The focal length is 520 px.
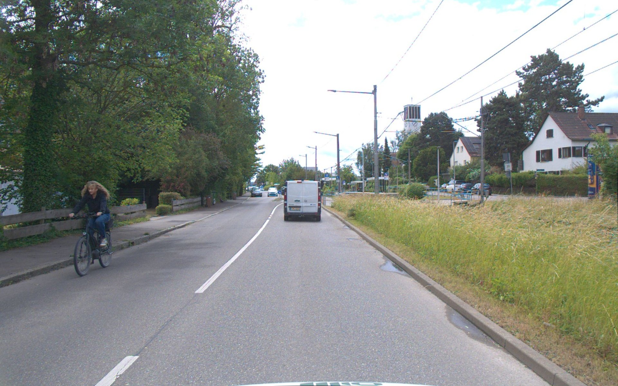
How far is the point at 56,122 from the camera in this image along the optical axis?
1598 cm

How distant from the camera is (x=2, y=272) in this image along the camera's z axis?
9827 millimetres

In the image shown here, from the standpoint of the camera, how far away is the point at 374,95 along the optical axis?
133ft

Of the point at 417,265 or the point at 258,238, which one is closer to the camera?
the point at 417,265

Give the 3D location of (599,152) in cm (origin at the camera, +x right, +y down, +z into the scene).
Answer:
(1986, -246, 3617)

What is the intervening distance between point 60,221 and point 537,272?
1694 centimetres

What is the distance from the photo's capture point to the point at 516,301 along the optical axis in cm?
670

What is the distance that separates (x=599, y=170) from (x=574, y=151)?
29724 millimetres

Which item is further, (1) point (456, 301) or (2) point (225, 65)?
(2) point (225, 65)

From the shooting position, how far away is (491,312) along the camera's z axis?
6.21 m

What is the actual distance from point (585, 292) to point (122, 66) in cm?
1524

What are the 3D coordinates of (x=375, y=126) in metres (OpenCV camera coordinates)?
(4.76, -4.71, 40.47)

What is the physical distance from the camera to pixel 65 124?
19582 mm

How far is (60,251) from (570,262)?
11.6m

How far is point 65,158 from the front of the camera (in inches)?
749

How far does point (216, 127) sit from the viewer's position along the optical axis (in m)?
45.9

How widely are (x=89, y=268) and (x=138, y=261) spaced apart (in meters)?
1.58

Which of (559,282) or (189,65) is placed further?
(189,65)

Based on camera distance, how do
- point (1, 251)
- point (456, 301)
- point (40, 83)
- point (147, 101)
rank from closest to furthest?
point (456, 301) < point (1, 251) < point (40, 83) < point (147, 101)

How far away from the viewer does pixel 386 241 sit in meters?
14.2

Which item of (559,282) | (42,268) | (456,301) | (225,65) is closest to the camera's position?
(559,282)

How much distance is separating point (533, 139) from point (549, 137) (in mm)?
3238

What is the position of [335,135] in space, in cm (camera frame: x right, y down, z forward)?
(312, -752, 7563)
